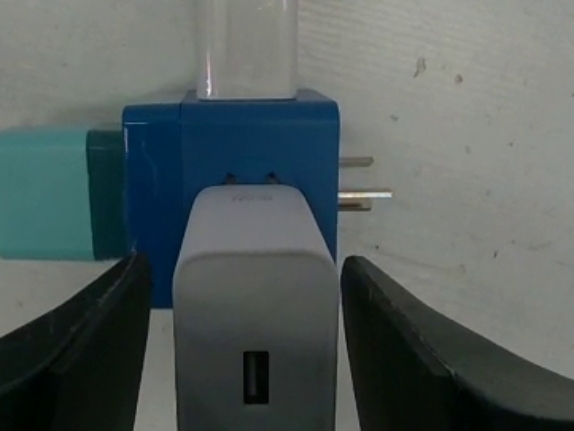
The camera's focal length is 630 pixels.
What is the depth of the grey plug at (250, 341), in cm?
11.7
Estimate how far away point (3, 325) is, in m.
0.236
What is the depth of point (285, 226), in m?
0.128
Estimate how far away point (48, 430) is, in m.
0.077
